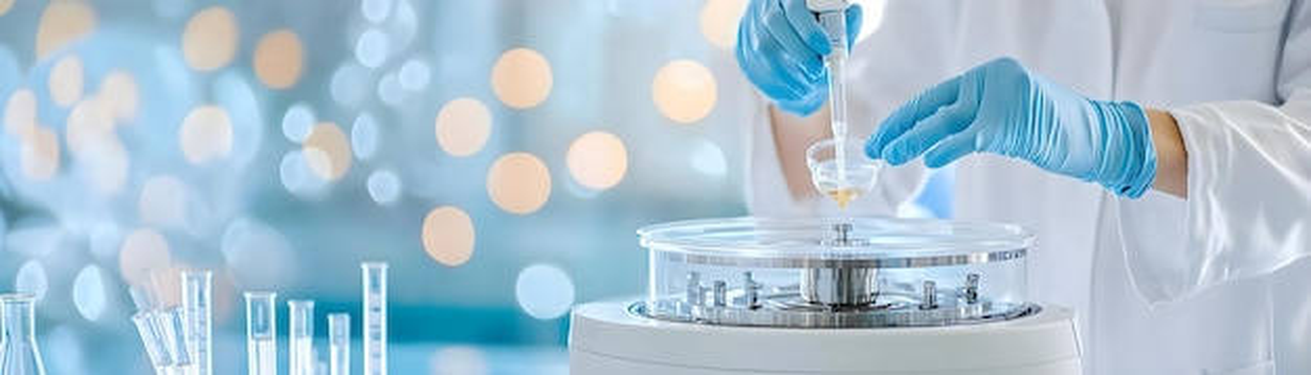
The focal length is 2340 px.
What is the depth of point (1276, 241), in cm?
172.0
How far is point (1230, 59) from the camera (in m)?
1.897
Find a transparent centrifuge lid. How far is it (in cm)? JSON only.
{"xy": [834, 273], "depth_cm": 147.8}
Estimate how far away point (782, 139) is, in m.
2.107
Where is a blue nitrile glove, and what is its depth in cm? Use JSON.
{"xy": [1023, 128], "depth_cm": 162.5}
